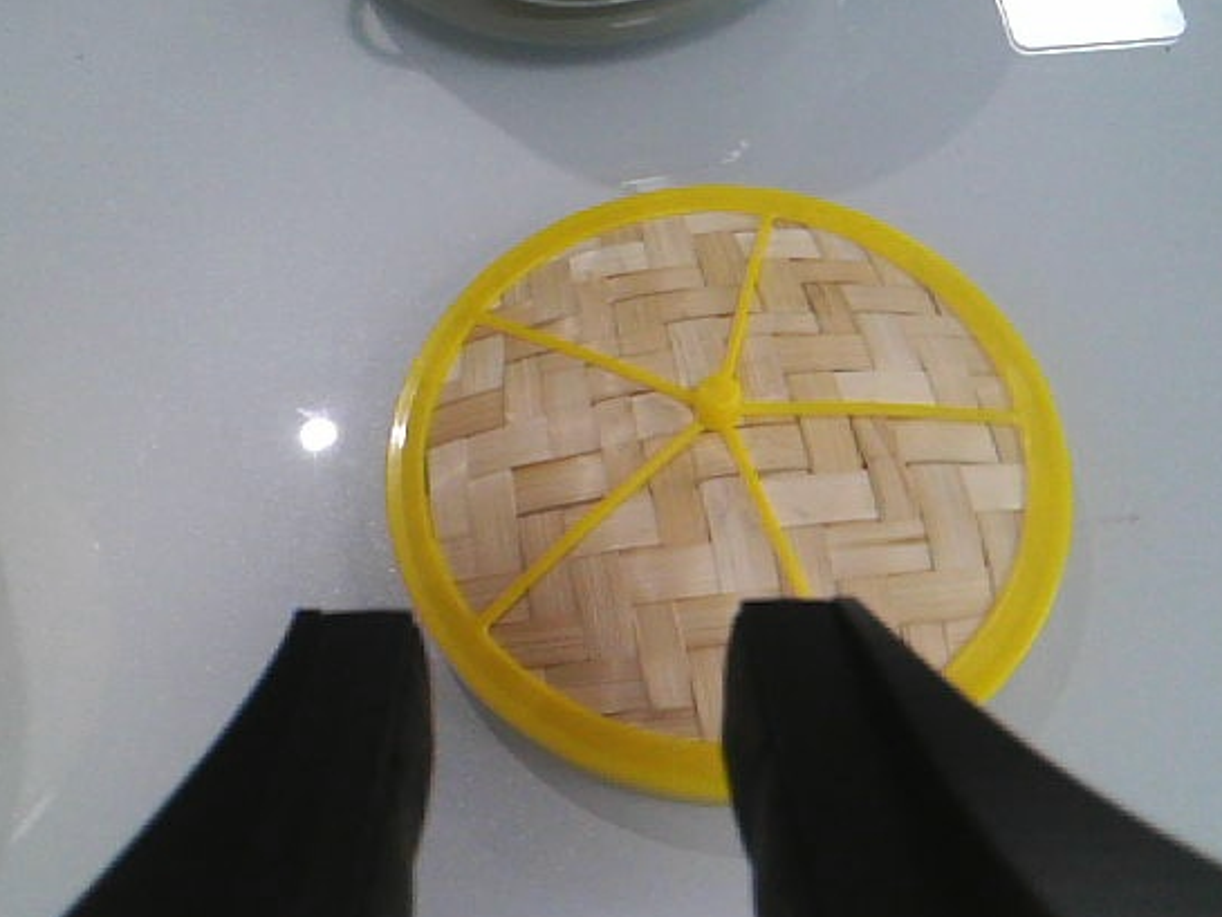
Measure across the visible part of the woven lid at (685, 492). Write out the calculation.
Real size ≈ 21.8 cm
Edge pixels: (416, 596), (1029, 360)
Apparent size = sqrt((1029 - 416)^2 + (596 - 360)^2) = 657 px
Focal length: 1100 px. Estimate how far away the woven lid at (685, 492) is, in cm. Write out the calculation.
Distance = focal length * real size / apparent size = 1100 * 21.8 / 657 = 36.5 cm
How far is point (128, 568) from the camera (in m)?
0.383
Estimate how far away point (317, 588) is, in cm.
37.5
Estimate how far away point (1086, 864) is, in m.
0.070
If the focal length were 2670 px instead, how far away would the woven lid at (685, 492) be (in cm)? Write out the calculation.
Distance = focal length * real size / apparent size = 2670 * 21.8 / 657 = 88.6 cm
